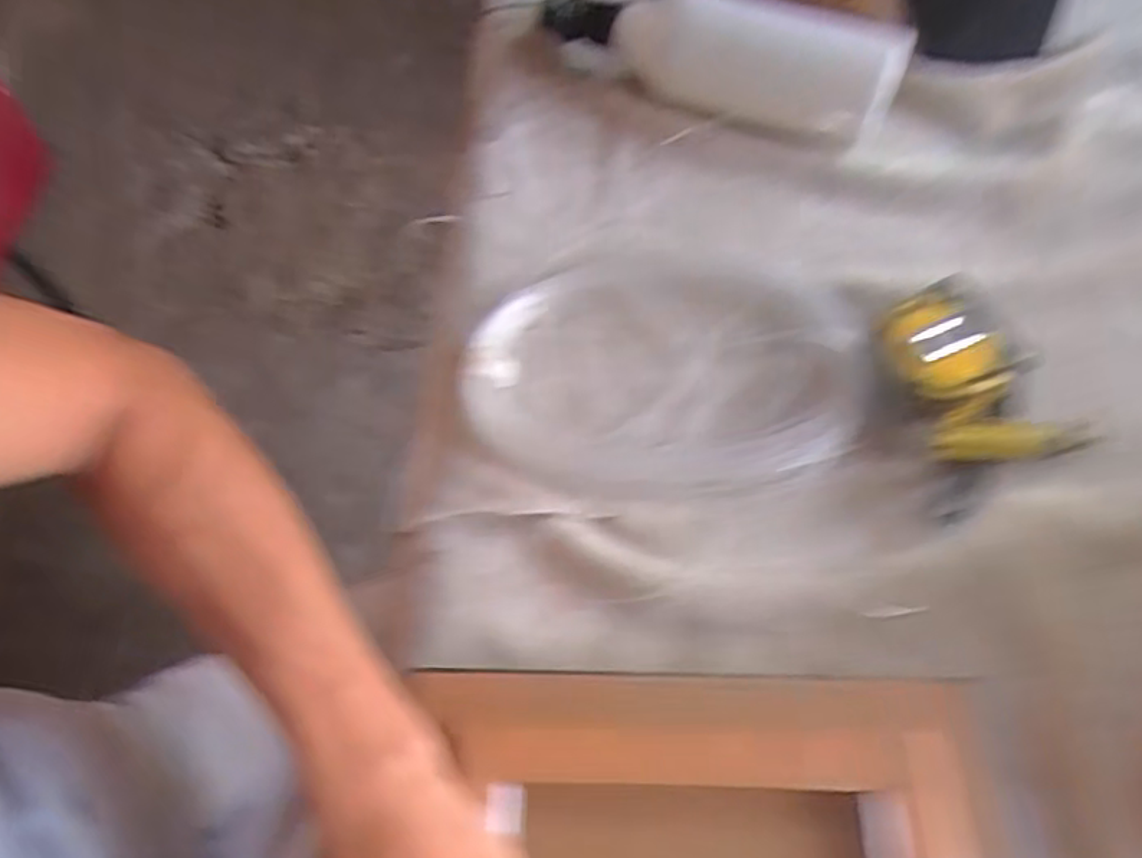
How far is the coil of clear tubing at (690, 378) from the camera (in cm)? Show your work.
Edges: (459, 378), (870, 378)
Physical span ≈ 22.3 cm
Span in the image = 870 − 459 = 411 px
Focal length ≈ 800 px
Depth = focal length × physical span / span in the image = 800 × 22.3 / 411 = 43.4 cm
